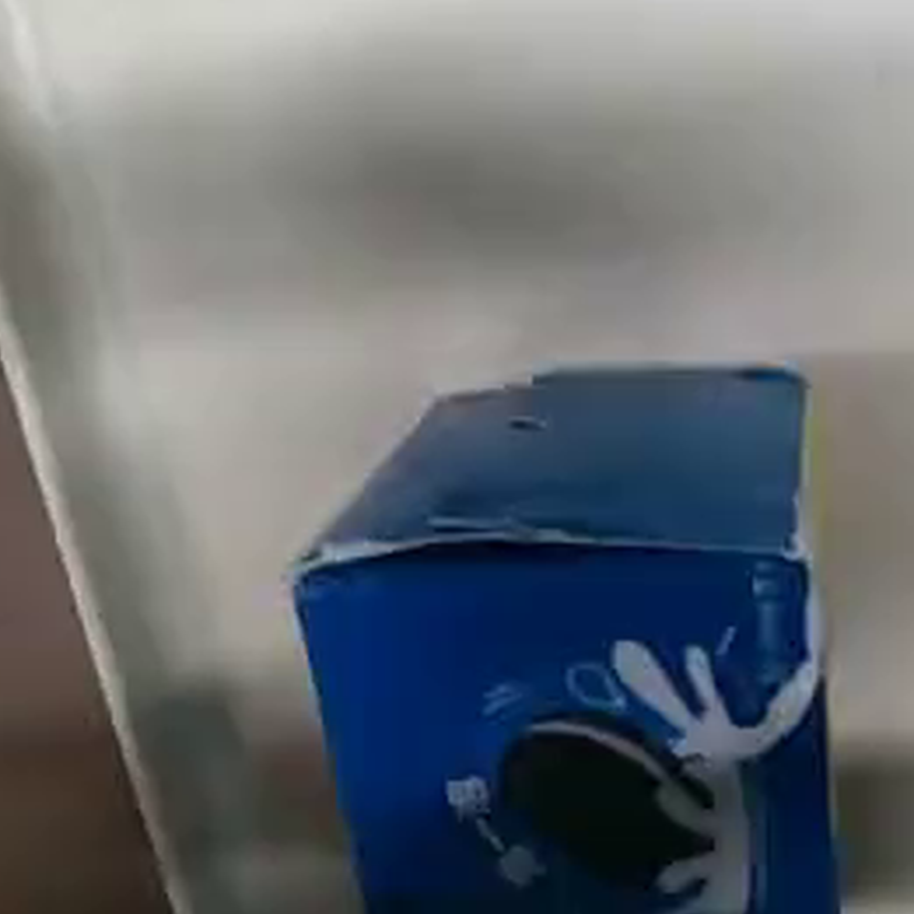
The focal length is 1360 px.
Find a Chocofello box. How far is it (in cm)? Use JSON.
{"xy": [562, 618], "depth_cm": 12.4}
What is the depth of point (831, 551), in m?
0.191
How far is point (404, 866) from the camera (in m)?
0.137
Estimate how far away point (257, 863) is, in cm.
22.5
